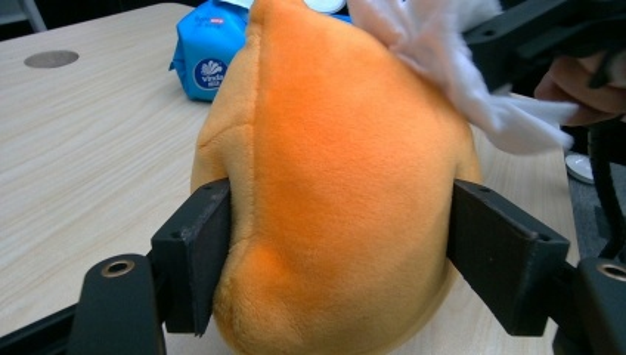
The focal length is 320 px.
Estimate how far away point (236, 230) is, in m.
0.083
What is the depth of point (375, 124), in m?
0.094
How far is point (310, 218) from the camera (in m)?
0.075
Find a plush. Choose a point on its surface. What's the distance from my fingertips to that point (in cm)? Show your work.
Where the fingertips would meet: at (340, 198), depth ≈ 11.4 cm
Plush: at (335, 136), depth ≈ 9.2 cm
Ahead = object depth − fingertip depth = 9.2 − 11.4 = -2.2 cm
Right of the fingertips ≈ -0.3 cm
Down from the fingertips ≈ -1.9 cm
Distance = √(ahead² + right² + down²) = √((-2.2)² + (-0.3)² + (-1.9)²) = 2.9 cm
